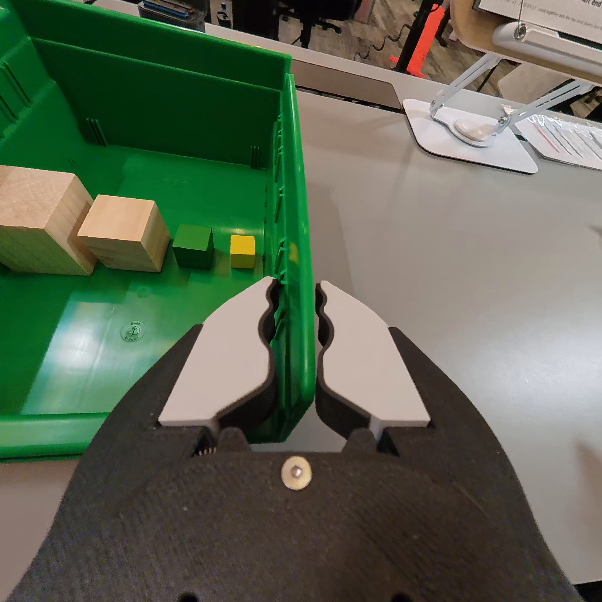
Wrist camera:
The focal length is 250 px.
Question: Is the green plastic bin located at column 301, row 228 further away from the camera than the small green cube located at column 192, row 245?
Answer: No.

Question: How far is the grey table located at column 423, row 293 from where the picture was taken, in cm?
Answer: 25.6 cm.

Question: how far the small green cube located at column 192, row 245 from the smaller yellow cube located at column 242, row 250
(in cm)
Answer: 3.7 cm.

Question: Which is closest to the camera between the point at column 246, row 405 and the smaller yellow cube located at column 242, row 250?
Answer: The point at column 246, row 405.

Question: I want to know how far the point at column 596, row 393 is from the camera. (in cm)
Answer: 23.8 cm.

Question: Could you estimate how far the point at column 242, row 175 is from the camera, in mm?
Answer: 280 mm.

